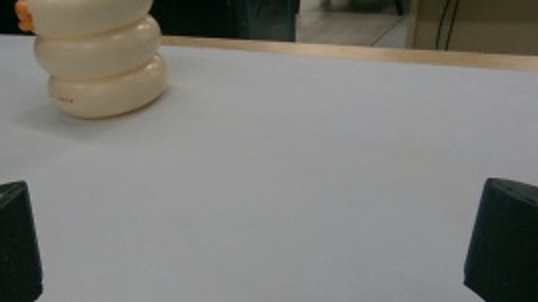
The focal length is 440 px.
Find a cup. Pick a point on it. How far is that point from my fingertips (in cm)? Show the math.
Where the fingertips would meet: at (255, 228), depth ≈ 11.2 cm
Cup: at (97, 41), depth ≈ 32.1 cm
Ahead = object depth - fingertip depth = 32.1 - 11.2 = 20.9 cm
Right of the fingertips ≈ -10.1 cm
Down from the fingertips ≈ -12.7 cm
Distance = √(ahead² + right² + down²) = √(20.9² + (-10.1)² + (-12.7)²) = 26.5 cm
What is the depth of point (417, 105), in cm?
31.1
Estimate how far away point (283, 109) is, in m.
0.332
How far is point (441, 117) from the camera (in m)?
0.291
